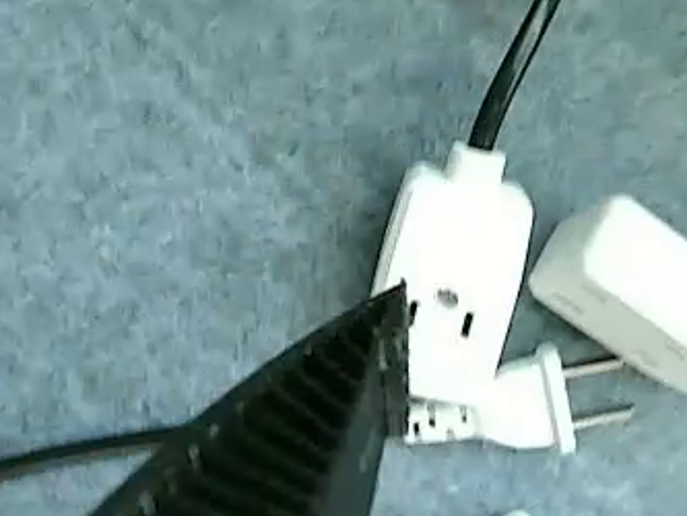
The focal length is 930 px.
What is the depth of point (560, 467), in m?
0.222
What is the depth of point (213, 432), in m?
0.101
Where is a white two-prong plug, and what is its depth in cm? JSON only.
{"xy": [522, 411], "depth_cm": 21.1}
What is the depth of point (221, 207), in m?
0.213
